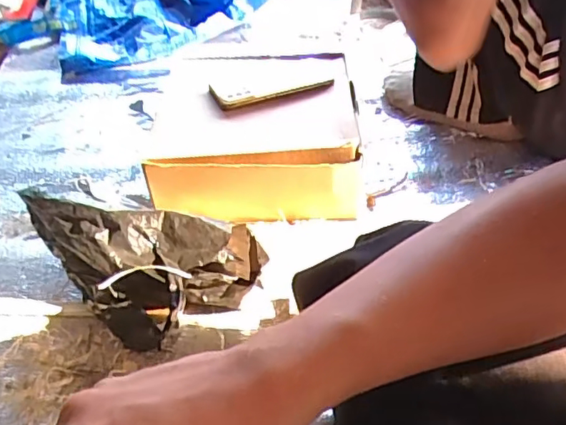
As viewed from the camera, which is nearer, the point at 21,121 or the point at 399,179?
the point at 399,179

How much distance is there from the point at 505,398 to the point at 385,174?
1.568 ft

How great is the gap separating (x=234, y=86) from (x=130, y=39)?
39.7cm

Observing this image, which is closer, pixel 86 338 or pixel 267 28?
pixel 86 338

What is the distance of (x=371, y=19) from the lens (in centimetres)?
109.3

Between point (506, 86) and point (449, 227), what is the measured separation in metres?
0.527

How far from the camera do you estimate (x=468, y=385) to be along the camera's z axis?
31.3 cm

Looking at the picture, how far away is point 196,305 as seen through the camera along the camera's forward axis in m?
0.580

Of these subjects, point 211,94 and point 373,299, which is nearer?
point 373,299

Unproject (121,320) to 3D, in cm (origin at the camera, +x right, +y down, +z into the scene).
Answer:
(-16.1, 10.8, 55.2)

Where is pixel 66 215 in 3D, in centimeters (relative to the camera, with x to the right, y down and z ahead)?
(-22.5, 0.3, 57.5)

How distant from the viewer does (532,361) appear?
31.0 cm

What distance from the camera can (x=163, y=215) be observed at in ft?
1.879

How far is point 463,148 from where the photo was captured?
799mm

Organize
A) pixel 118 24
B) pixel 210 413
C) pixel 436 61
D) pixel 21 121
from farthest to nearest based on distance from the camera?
pixel 118 24 > pixel 21 121 > pixel 436 61 > pixel 210 413

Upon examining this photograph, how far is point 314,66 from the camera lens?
0.775 m

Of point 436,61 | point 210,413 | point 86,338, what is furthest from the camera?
point 436,61

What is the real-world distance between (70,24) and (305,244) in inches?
28.54

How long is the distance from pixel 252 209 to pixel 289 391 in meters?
0.438

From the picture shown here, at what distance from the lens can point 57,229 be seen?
1.891ft

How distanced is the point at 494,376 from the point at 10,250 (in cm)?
57.0

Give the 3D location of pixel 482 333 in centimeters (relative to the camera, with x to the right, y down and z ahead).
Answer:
(10.6, 6.4, 29.2)

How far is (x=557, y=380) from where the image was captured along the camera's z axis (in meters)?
0.306
